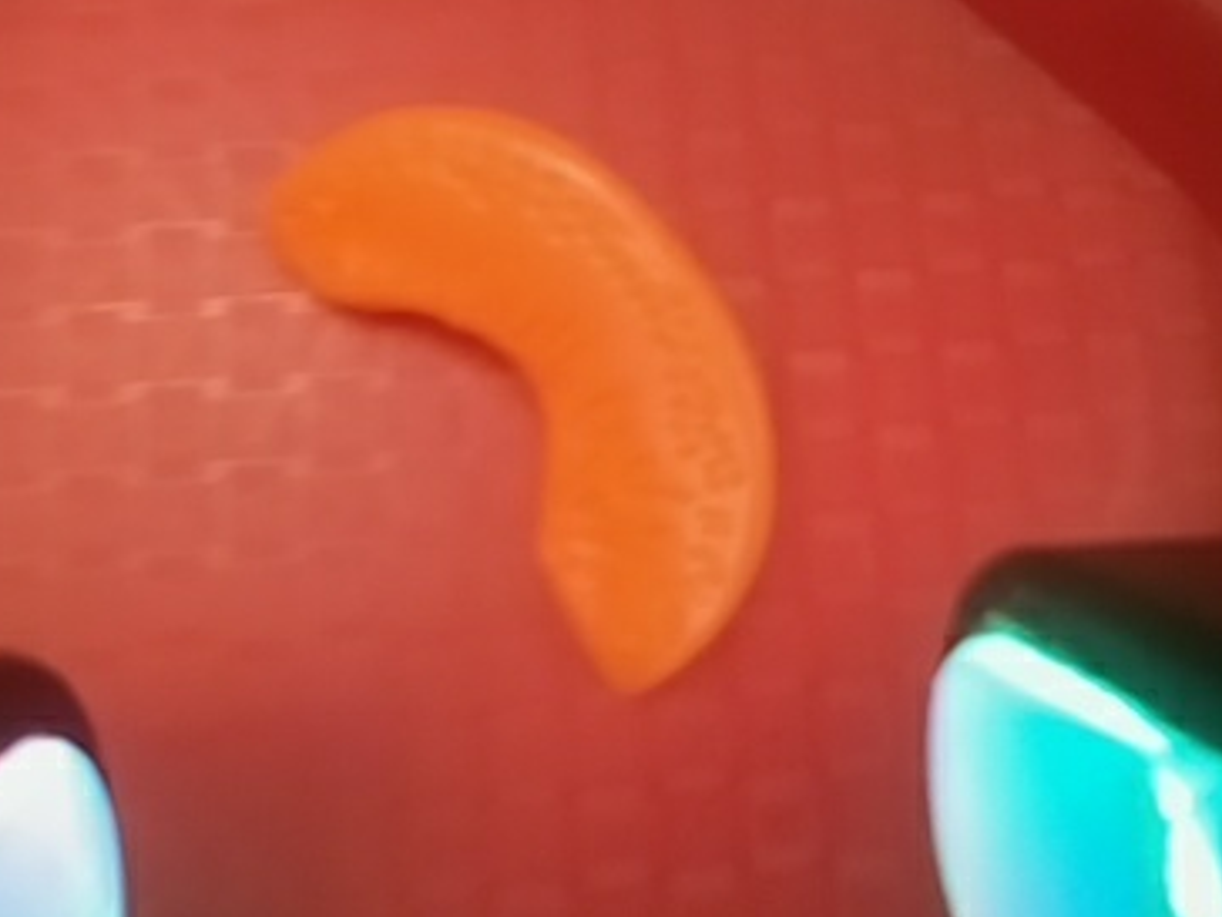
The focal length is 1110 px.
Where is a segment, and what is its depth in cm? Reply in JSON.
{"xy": [569, 367], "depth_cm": 10.2}
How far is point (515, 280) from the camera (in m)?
0.10
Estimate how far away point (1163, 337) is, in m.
0.12
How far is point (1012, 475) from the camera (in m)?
0.11
